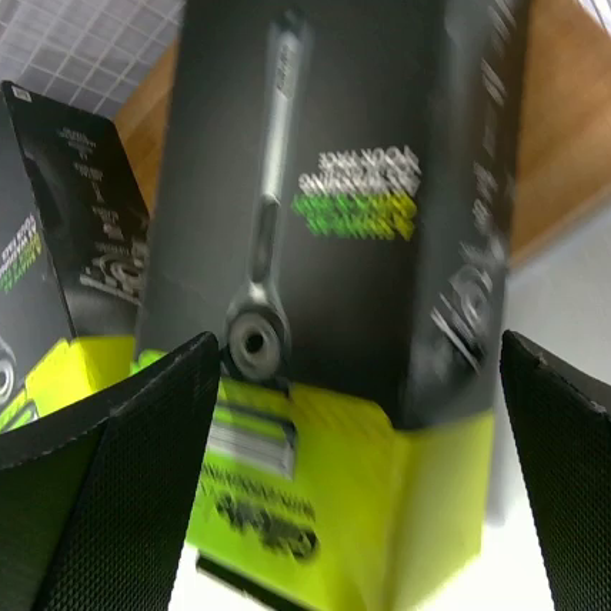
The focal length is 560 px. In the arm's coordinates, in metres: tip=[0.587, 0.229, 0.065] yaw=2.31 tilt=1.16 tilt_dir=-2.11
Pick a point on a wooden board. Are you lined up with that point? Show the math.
Wooden board: at (600, 124)
Where the gripper would land, going straight down: (357, 347)
Gap right in the picture ~ 0.060 m
Gap up in the picture ~ 0.062 m
Picture right, in the arm's axes = (cos(yaw), sin(yaw)) = (cos(2.31), sin(2.31)) = (-0.674, 0.739)
Picture up, in the arm's axes = (-sin(yaw), cos(yaw)) = (-0.739, -0.674)
Move = gap right * picture right + gap up * picture up = 0.060 * (-0.674, 0.739) + 0.062 * (-0.739, -0.674) = (-0.086, 0.003) m
Target = tip + move = (0.587, 0.229) + (-0.086, 0.003) = (0.501, 0.232) m
Distance to move = sqrt((-0.086)**2 + 0.003**2) = 0.086 m
Lined up (within 0.02 m)? 0.086 >= 0.02, so no
